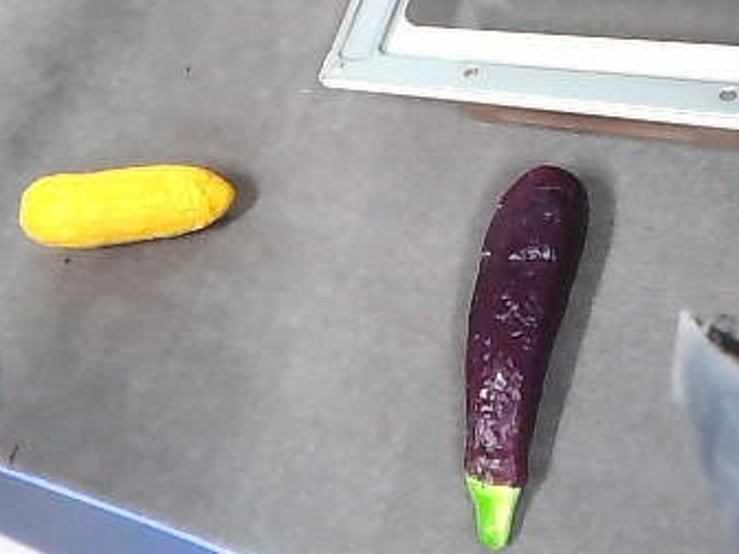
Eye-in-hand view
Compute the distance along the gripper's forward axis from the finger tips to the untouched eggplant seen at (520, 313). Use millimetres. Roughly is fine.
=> 266 mm
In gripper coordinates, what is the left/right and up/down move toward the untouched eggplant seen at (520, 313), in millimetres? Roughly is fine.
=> Right 76 mm / down 151 mm
